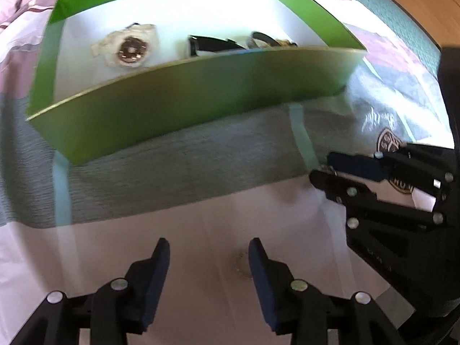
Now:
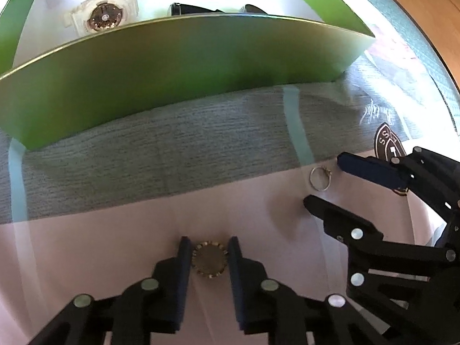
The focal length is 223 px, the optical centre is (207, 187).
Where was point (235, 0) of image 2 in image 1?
[244, 25]
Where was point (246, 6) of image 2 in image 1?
[253, 34]
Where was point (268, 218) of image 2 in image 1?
[282, 218]
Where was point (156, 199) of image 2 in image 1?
[187, 204]
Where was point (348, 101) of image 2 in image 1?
[349, 112]
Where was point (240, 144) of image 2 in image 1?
[256, 157]
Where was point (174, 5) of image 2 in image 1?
[190, 38]
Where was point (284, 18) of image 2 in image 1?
[284, 48]
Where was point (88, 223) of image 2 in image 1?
[129, 226]
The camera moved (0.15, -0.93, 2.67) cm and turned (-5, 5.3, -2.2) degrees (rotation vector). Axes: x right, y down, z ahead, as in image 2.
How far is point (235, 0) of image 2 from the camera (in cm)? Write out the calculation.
In image 1: (244, 25)
Lens distortion: too large to triangulate
Depth ≈ 18.7 cm
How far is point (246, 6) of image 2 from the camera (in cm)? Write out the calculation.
In image 1: (253, 34)
Lens distortion: too large to triangulate
Depth ≈ 14.8 cm
